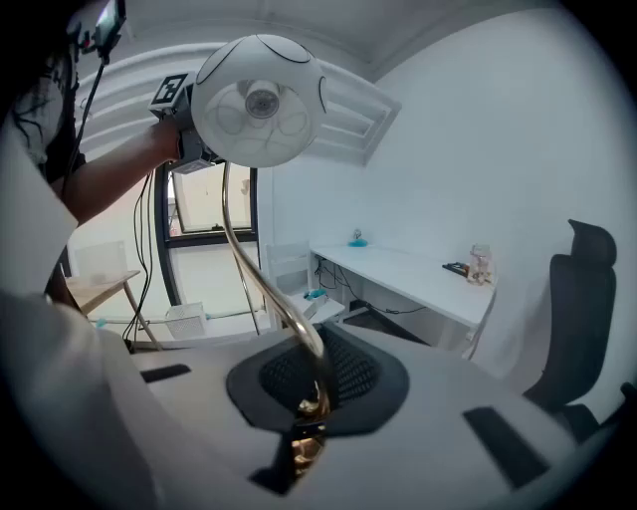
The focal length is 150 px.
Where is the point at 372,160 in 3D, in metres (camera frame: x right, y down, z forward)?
(0.491, -0.877, 1.267)

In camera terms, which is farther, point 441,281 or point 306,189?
point 306,189

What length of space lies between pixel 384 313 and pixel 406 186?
116.3 cm

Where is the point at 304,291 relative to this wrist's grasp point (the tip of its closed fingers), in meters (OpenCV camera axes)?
(-0.147, 0.292, 1.197)

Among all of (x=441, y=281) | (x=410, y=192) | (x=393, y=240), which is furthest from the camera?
(x=393, y=240)

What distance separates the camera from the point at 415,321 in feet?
3.57

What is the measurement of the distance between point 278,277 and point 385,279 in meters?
0.89

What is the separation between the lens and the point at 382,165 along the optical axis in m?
1.18

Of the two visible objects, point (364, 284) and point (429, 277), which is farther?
point (364, 284)

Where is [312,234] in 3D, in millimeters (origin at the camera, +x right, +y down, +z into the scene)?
(-82, -156, 1295)

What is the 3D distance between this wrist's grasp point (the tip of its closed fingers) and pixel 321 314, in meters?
0.86

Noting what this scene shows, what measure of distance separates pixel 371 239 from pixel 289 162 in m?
1.01

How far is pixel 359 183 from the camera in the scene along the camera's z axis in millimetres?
1400

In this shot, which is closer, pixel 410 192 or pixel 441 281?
pixel 441 281

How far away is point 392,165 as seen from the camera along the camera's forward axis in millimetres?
1084

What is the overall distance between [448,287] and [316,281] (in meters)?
1.03

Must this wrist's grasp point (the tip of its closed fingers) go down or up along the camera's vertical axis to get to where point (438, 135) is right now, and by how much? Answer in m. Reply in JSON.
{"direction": "up", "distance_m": 0.828}

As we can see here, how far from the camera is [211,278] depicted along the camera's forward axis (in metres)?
1.26

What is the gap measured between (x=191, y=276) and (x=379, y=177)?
2.01 m

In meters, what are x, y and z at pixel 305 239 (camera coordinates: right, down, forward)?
(-0.140, -0.111, 1.276)

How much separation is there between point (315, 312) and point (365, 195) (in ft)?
3.87

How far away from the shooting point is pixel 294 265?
1.15 metres

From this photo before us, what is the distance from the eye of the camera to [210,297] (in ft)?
4.19

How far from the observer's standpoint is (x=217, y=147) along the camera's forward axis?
6.32 inches

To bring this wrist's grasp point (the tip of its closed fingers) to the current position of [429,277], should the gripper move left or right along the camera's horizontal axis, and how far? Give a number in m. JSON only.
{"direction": "right", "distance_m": 0.498}

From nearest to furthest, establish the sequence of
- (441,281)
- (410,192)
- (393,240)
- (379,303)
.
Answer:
(441,281) → (410,192) → (393,240) → (379,303)

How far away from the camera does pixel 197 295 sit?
48.20 inches
